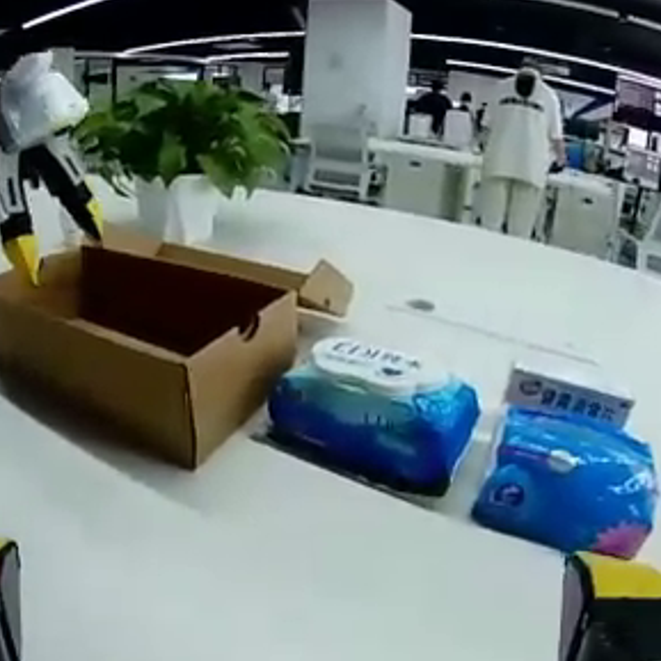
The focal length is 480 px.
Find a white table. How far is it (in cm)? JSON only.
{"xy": [337, 657], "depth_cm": 21.1}
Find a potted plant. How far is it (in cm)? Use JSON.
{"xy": [188, 136], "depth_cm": 72.9}
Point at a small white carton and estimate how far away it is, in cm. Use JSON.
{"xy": [570, 394], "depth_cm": 35.5}
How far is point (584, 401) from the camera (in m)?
0.350
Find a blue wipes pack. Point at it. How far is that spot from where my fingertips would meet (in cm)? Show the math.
Where the fingertips would meet: pixel (332, 527), depth ~ 12.8 cm
Blue wipes pack: pixel (376, 405), depth ~ 33.1 cm
Forward = object depth - fingertip depth = 33.1 - 12.8 = 20.3 cm
Right of the fingertips ~ 4.7 cm
Down from the fingertips ~ -0.3 cm
Total distance = sqrt(forward**2 + right**2 + down**2) = sqrt(20.3**2 + 4.7**2 + (-0.3)**2) = 20.8 cm
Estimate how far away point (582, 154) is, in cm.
447.7
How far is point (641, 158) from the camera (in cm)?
258.7
